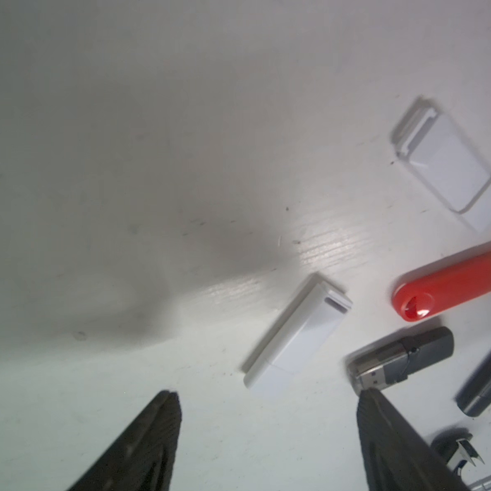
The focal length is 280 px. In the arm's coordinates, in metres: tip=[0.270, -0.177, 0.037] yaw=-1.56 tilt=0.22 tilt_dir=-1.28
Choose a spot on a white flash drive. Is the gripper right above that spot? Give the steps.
White flash drive: pixel (310, 324)
Going straight down, the gripper lands at: (258, 339)
Gap right in the image ≈ 0.021 m
Gap up in the image ≈ 0.010 m
Image right, in the arm's axes = (cos(yaw), sin(yaw)) = (cos(-1.56), sin(-1.56)) = (0.011, -1.000)
Image up, in the arm's axes = (-sin(yaw), cos(yaw)) = (1.000, 0.011)
Move = gap right * image right + gap up * image up = 0.021 * (0.011, -1.000) + 0.010 * (1.000, 0.011) = (0.010, -0.021) m
Goal = tip + move = (0.270, -0.177) + (0.010, -0.021) = (0.280, -0.198) m
Length of the move = sqrt(0.010^2 + (-0.021)^2) = 0.023 m
Lined up (within 0.02 m)? 0.023 >= 0.02, so no
